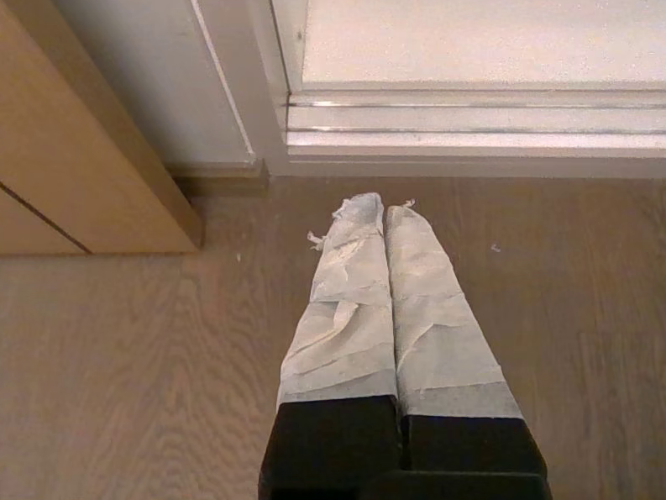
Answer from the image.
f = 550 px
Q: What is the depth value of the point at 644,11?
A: Somewhere near 80.7 cm.
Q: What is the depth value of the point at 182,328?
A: Somewhere near 75.1 cm.
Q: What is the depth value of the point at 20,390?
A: Somewhere near 73.0 cm.
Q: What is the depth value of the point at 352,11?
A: Somewhere near 82.7 cm.
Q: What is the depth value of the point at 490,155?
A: Somewhere near 77.3 cm.
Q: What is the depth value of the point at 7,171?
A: Somewhere near 54.0 cm.
